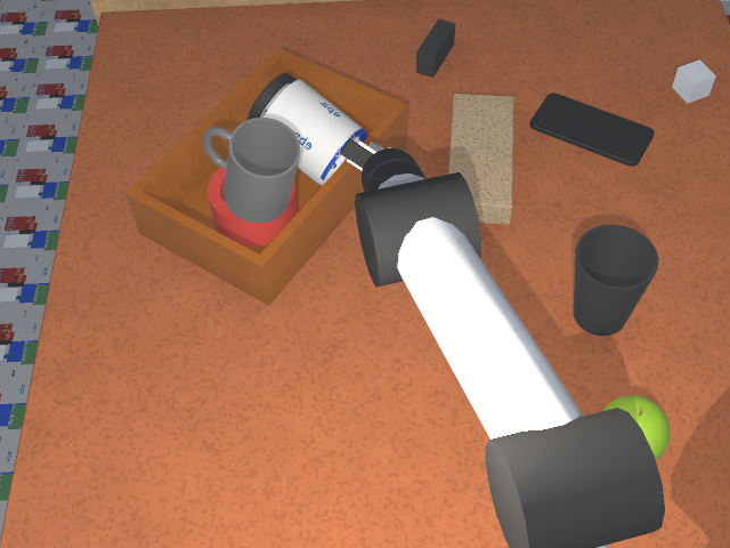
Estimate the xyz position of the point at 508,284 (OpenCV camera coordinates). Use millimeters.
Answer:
(167, 13, 1129)

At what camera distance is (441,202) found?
0.80 meters

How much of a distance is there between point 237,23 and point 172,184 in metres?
0.36

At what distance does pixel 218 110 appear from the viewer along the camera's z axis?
1.21 m

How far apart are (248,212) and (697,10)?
76.2 cm

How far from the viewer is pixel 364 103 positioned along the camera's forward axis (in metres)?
1.23

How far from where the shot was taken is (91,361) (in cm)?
108.3

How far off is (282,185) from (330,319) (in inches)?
6.44

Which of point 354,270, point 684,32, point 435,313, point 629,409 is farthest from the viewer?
point 684,32

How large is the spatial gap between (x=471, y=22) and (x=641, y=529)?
0.96 m

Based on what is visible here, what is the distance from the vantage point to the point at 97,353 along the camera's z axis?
3.572 ft

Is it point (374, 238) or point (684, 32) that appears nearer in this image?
point (374, 238)

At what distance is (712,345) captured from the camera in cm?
107.2

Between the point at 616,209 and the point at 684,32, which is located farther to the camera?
the point at 684,32

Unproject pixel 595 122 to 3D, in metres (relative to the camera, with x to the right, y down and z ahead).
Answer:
(0.304, -0.199, 1.272)

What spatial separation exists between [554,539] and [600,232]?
515 mm

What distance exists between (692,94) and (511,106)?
0.25 m

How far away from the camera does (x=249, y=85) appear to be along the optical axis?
123.5cm

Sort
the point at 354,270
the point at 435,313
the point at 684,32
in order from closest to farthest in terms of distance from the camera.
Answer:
the point at 435,313
the point at 354,270
the point at 684,32

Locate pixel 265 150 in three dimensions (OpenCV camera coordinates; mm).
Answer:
(-116, -143, 1121)

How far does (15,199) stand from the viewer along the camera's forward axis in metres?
2.48

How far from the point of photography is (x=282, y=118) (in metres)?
1.15

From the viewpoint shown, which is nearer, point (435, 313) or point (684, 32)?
point (435, 313)
